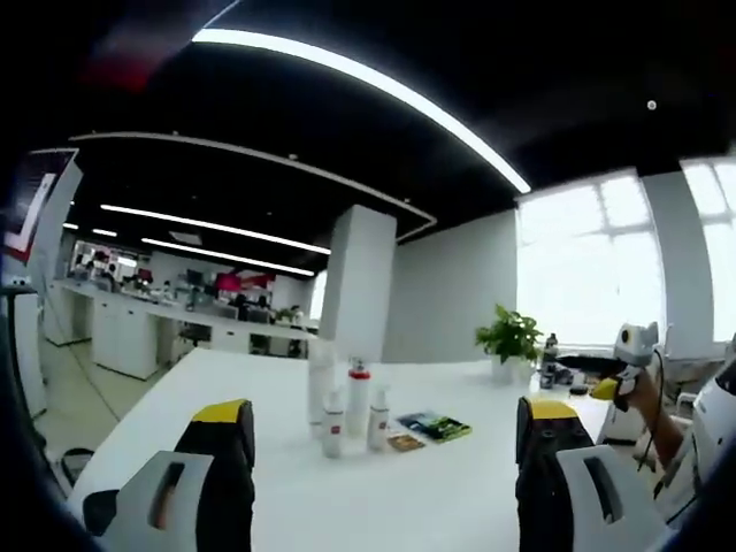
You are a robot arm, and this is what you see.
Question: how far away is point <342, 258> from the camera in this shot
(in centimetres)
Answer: 314

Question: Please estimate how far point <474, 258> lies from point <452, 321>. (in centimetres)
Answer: 90

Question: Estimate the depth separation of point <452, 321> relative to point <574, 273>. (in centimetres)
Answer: 127

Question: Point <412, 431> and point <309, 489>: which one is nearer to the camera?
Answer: point <309, 489>

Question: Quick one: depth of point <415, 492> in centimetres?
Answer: 24

